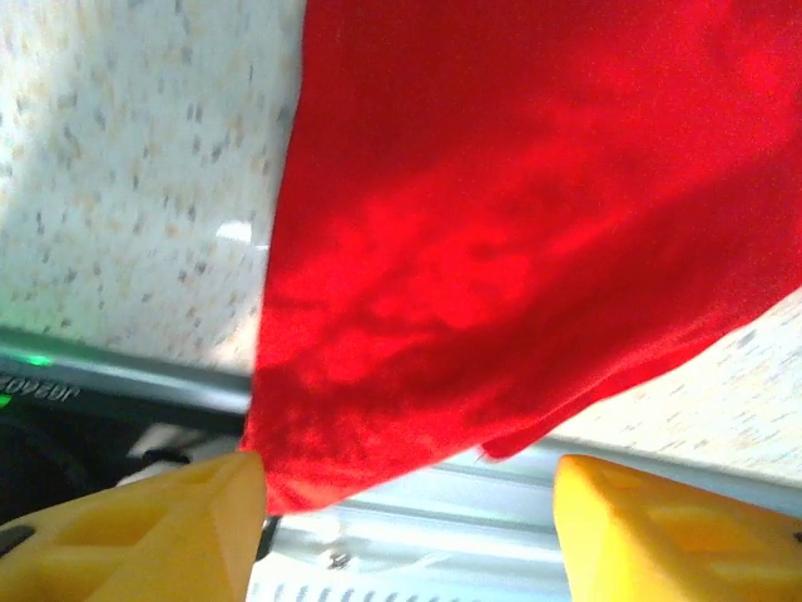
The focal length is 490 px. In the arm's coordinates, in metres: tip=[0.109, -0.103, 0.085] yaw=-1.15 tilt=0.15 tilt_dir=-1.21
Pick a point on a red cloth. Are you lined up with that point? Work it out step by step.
Red cloth: pixel (541, 197)
Where the gripper would land: (374, 302)
Gap right in the image ≈ 0.051 m
Gap up in the image ≈ 0.032 m
Image right, in the arm's axes = (cos(yaw), sin(yaw)) = (cos(-1.15), sin(-1.15)) = (0.408, -0.913)
Image up, in the arm's axes = (-sin(yaw), cos(yaw)) = (0.913, 0.408)
Move = gap right * image right + gap up * image up = 0.051 * (0.408, -0.913) + 0.032 * (0.913, 0.408) = (0.050, -0.034) m
Goal = tip + move = (0.109, -0.103) + (0.050, -0.034) = (0.159, -0.137) m
Distance to move = sqrt(0.050^2 + (-0.034)^2) = 0.060 m
Lined up (within 0.02 m)? 0.060 >= 0.02, so no
